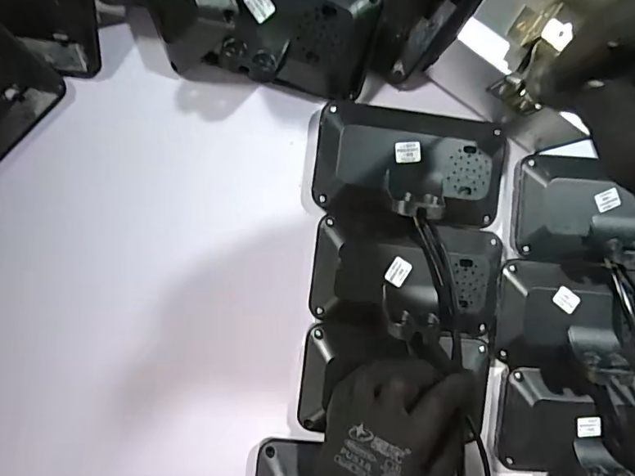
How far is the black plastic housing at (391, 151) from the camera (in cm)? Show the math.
Edge pixels: (315, 153), (501, 176)
Real size ≈ 15.2 cm
Apparent size = √((501 - 315)² + (176 - 153)²) = 187 px
Focal length ≈ 470 px
Depth = focal length × real size / apparent size = 470 × 15.2 / 187 = 38.2 cm
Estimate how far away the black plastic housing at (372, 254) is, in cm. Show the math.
Edge pixels: (313, 262), (496, 281)
Real size ≈ 14.9 cm
Apparent size = √((496 - 313)² + (281 - 262)²) = 184 px
Depth = focal length × real size / apparent size = 470 × 14.9 / 184 = 38.1 cm
